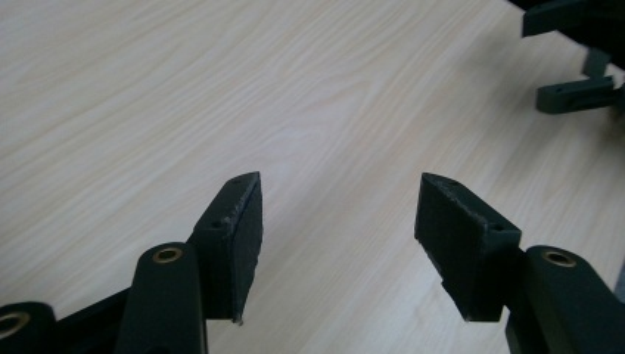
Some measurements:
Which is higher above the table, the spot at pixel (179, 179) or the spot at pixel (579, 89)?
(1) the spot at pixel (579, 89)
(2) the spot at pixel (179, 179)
(1)
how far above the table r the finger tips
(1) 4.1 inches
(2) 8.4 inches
(1)
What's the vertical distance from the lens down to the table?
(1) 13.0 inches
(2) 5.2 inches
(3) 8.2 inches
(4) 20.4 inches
(3)
